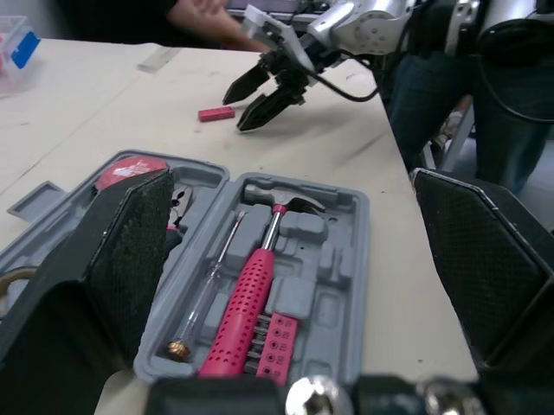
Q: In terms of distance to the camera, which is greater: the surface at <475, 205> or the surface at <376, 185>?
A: the surface at <376, 185>
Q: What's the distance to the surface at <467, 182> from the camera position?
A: 7.7 centimetres
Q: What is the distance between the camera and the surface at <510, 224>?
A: 6.3 centimetres
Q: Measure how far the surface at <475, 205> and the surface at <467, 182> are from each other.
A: 0.8 centimetres
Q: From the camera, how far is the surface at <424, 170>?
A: 9.5 centimetres
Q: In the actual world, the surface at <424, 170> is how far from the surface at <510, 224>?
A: 3.5 centimetres
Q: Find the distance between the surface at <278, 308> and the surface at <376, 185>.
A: 19.0 centimetres
